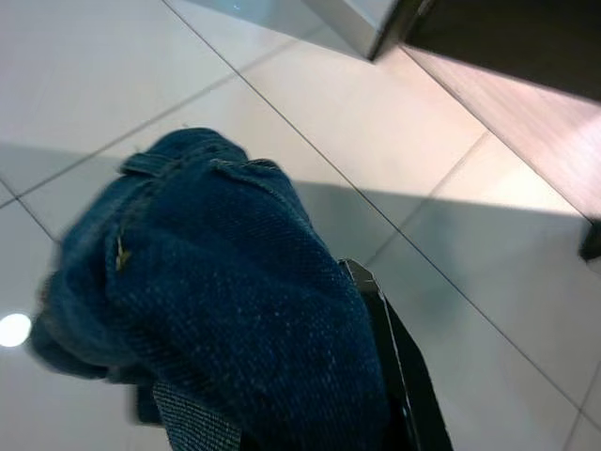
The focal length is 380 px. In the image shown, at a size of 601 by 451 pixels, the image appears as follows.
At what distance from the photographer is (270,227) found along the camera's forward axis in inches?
3.27

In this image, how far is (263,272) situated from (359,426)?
30 mm

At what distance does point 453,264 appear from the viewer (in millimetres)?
878

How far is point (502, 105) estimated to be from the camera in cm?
106.6

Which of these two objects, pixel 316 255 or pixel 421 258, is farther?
pixel 421 258

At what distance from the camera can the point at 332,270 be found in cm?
7.7

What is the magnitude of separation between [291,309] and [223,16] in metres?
1.034

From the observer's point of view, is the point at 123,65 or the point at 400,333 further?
the point at 123,65

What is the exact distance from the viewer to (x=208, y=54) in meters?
0.908

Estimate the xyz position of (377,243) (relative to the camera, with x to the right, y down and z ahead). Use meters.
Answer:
(0.171, 0.043, 0.878)

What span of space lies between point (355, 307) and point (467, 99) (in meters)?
1.130

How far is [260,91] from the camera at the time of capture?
90.1 centimetres

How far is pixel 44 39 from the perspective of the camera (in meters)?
0.837

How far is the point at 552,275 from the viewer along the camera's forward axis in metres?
0.946

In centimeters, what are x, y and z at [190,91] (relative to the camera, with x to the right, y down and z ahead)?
(-25.7, -30.3, 87.0)

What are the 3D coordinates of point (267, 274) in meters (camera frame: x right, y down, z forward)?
(-0.007, 0.009, 0.071)

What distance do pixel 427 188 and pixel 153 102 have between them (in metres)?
0.673

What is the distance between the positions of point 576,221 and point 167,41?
1.133 m

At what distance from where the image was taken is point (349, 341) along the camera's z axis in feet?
0.211

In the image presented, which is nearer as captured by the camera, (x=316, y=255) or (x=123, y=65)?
(x=316, y=255)

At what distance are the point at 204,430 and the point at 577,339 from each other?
110.9 centimetres
